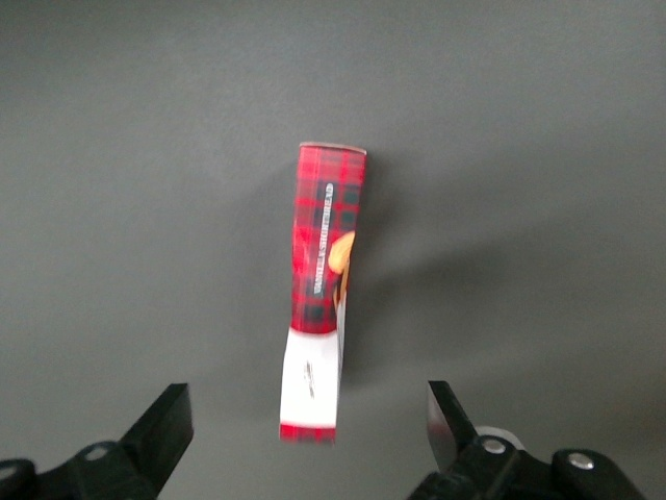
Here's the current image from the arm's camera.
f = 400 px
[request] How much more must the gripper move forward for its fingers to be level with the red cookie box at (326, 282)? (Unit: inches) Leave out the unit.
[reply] 3.8
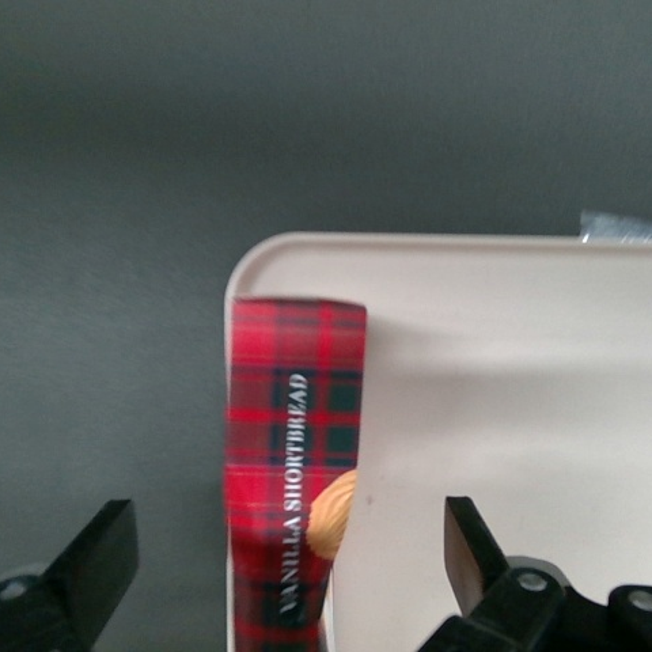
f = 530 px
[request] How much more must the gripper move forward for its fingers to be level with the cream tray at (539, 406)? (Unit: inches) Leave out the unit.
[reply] 4.2
